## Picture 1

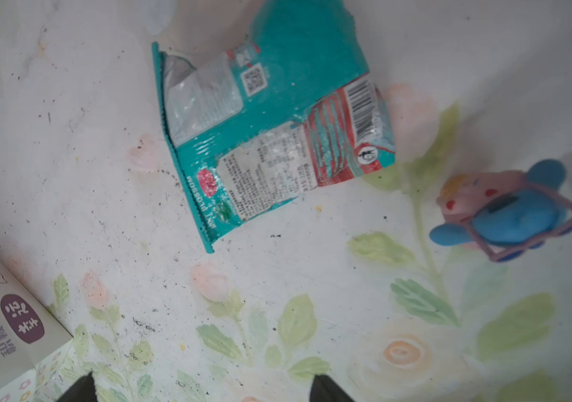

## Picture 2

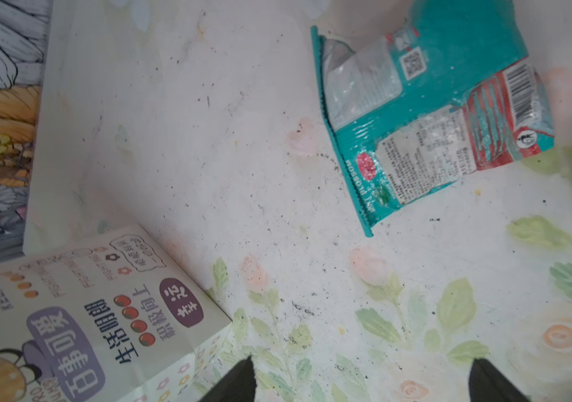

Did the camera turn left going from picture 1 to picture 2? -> yes
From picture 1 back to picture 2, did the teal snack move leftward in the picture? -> no
